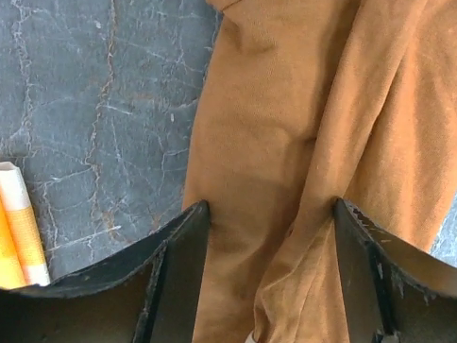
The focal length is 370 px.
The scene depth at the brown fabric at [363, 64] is 12.5 centimeters.
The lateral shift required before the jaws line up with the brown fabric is 3.1 centimeters to the right.
